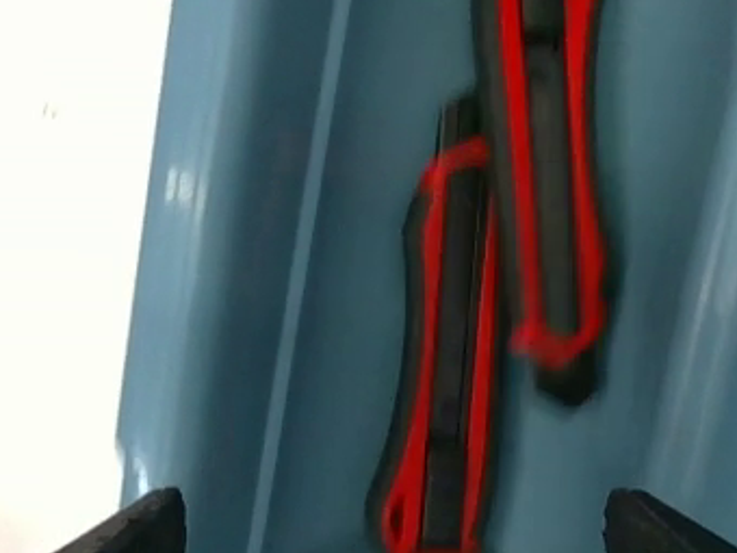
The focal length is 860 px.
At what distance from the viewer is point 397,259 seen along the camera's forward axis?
0.274 m

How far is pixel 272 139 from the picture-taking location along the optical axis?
22.9cm

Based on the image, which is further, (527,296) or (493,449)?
(493,449)

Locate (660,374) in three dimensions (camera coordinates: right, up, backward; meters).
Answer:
(0.072, -0.024, -0.205)

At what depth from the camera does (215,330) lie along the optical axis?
0.725 feet

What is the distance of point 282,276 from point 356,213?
0.036 m

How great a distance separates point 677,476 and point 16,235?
0.264 meters

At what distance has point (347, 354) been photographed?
27.4cm

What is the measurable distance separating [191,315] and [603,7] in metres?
0.150

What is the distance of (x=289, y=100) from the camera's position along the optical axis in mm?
233

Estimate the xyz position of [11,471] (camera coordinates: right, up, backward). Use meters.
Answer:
(-0.145, -0.080, -0.345)

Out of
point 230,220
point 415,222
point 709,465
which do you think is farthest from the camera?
point 415,222

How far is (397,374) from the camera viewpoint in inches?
11.05

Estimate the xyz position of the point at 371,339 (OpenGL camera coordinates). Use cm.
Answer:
(0.1, -2.1, -27.6)

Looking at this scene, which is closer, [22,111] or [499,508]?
[499,508]

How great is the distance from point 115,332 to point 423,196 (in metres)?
0.140

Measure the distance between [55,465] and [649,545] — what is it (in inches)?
10.99

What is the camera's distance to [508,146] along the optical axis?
0.247 m

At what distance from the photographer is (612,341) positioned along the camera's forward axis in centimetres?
24.9

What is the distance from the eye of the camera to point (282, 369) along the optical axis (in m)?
0.251

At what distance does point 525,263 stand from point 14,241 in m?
0.209

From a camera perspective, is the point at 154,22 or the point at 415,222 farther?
the point at 154,22

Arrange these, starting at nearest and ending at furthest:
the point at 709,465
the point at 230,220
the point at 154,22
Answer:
the point at 709,465 < the point at 230,220 < the point at 154,22
